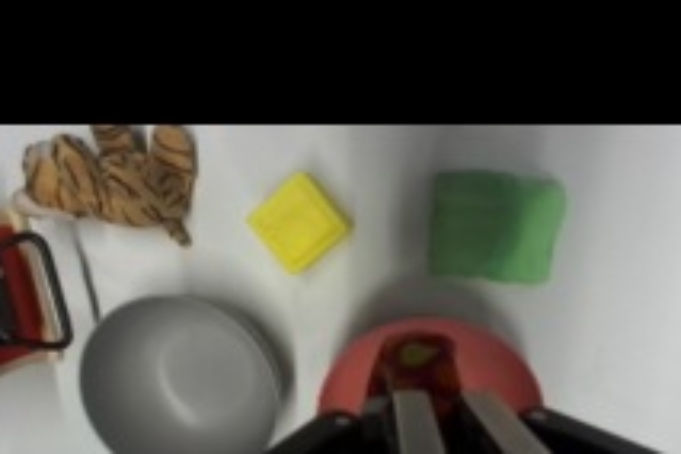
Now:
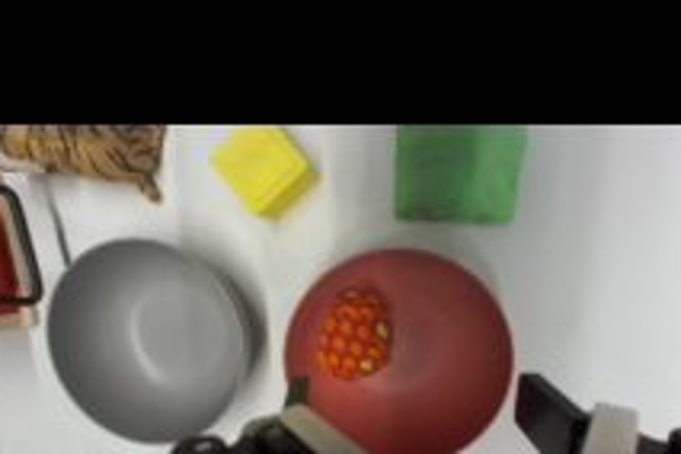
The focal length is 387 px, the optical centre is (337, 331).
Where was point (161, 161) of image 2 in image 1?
[191, 206]
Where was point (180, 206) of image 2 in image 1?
[209, 249]
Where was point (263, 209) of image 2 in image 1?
[300, 269]
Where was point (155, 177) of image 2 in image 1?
[184, 222]
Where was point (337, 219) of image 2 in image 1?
[369, 270]
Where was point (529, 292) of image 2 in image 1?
[557, 348]
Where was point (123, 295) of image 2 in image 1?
[151, 338]
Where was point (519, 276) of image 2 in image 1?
[549, 333]
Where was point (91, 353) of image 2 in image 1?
[120, 396]
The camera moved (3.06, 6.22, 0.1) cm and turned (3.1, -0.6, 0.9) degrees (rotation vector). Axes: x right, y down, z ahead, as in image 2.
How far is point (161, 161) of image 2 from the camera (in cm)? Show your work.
Same point in image 1: (191, 206)
Lens distortion: small
Without the rotation = (191, 206) rotated by (-3.1, 0.6, -0.9) degrees = (196, 231)
Shift in y = 231 − 161 = 70 px
Pixels from centre = 231 − 331 = -100 px
Depth = (focal length × move down − pixels from centre × move ahead) / shift = (387 × 6.22 − (-100) × 0.1) / 70 = (2407.14 − (-10)) / 70 = 2417.14 / 70 = 34.5 cm
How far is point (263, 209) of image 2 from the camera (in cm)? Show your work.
Same point in image 1: (300, 269)
Lens distortion: small
Without the rotation = (300, 269) rotated by (-3.1, 0.6, -0.9) degrees = (304, 291)
Shift in y = 291 − 209 = 82 px
Pixels from centre = 291 − 331 = -40 px
Depth = (focal length × move down − pixels from centre × move ahead) / shift = (387 × 6.22 − (-40) × 0.1) / 82 = (2407.14 − (-4)) / 82 = 2411.14 / 82 = 29.4 cm
